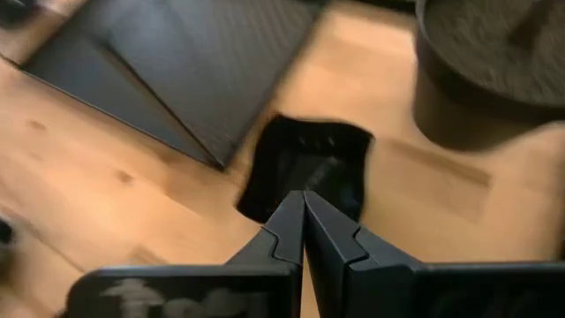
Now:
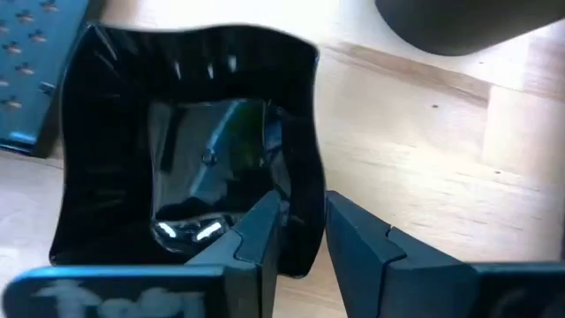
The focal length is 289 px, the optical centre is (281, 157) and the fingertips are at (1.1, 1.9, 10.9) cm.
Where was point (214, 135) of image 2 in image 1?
[313, 175]
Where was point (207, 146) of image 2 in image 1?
[308, 180]
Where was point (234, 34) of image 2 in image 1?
[331, 126]
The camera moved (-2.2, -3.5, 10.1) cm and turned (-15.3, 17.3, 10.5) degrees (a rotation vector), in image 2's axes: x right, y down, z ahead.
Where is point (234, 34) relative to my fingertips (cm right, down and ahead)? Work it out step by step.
Match in image 1: (331, 126)
Lens distortion: small, but the point shifts too little to triangulate reliably
Estimated depth ≈ 11.7 cm
Right of the camera = (x - centre x) × depth / focal length = (234 - 281) × 11.7 / 289 = -1.9 cm
Down from the camera = (y - centre y) × depth / focal length = (34 - 157) × 11.7 / 289 = -5.0 cm
Offset = (right, down, depth) - fingertips = (-1.9, -5.0, 11.7) - (1.1, 1.9, 10.9) = (-3.0, -6.9, 0.8) cm
Between the fingers? no
